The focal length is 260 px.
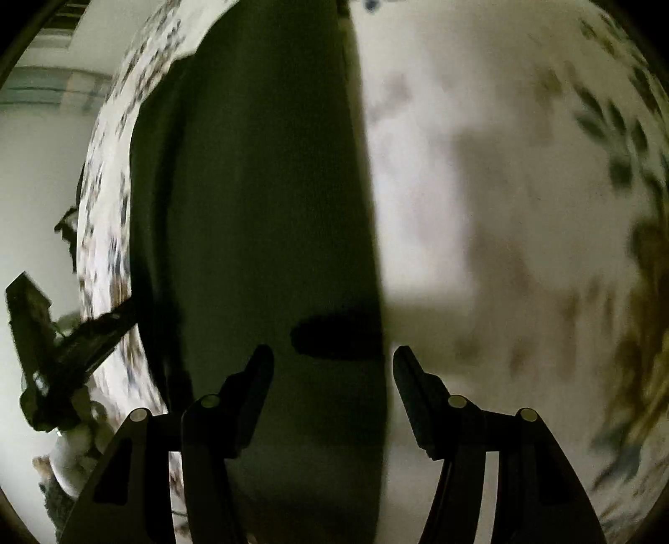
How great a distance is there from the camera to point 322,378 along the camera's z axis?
0.147 m

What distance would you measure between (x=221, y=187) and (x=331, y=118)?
8.2 centimetres

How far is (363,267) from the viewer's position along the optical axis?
0.138 meters

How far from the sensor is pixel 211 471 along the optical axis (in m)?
0.044

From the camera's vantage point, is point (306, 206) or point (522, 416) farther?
point (306, 206)

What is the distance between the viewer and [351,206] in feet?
0.443

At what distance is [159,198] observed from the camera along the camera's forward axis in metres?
0.175

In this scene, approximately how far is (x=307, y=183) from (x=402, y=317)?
0.089m

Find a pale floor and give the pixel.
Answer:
(38,188)

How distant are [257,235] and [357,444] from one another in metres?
0.148

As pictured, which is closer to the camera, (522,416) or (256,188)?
(522,416)

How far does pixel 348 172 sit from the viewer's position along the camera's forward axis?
0.436 ft

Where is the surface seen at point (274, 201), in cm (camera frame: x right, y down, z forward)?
(-3.5, -4.5, 14.0)

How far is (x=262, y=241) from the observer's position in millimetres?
145

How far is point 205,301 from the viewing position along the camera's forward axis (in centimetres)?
16.5

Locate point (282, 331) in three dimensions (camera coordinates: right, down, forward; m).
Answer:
(-0.031, 0.029, 0.149)

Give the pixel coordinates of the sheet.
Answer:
[502,209]

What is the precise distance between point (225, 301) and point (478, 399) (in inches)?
6.56
